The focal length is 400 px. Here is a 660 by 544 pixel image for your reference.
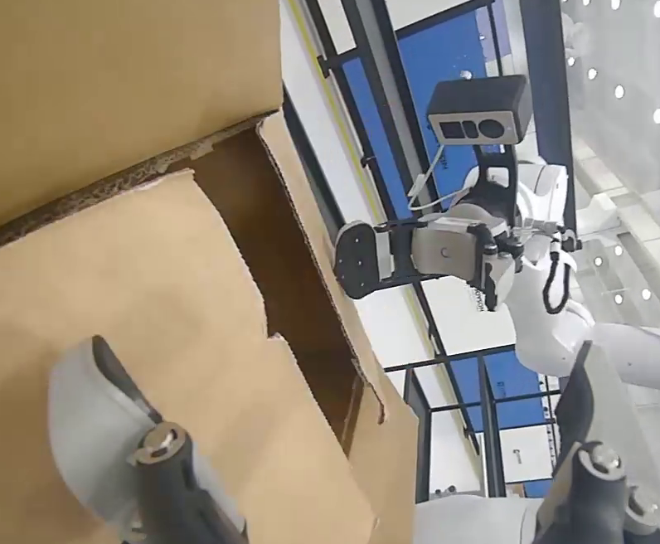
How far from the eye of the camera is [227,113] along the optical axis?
0.741ft

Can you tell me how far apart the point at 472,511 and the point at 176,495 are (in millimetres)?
561

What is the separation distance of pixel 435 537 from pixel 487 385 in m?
1.259

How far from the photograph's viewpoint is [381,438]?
0.344 m

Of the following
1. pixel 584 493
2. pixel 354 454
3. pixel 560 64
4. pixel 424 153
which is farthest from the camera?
pixel 424 153

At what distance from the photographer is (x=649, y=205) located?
15.937ft

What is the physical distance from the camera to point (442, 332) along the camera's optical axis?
3.660 m

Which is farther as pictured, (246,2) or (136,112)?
(246,2)

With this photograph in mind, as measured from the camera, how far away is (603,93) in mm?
5208

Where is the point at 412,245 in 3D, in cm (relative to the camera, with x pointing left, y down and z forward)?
(-6.8, -2.2, 32.8)

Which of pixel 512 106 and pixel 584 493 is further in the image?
pixel 512 106

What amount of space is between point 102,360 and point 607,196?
6.732m

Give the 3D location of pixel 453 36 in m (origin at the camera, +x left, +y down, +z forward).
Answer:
(-0.780, -1.479, 2.589)

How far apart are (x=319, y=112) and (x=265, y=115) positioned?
263.8 cm

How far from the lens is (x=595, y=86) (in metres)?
5.230

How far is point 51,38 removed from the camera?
12.4 centimetres

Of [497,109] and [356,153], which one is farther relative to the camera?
[356,153]

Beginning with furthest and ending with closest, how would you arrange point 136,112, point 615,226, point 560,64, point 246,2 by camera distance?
1. point 615,226
2. point 560,64
3. point 246,2
4. point 136,112

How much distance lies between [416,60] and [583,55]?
4028 mm

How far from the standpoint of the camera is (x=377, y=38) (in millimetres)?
925

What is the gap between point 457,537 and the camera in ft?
1.541

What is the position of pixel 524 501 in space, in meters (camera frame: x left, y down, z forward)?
(-0.266, 0.315, 0.479)

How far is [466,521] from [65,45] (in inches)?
23.48
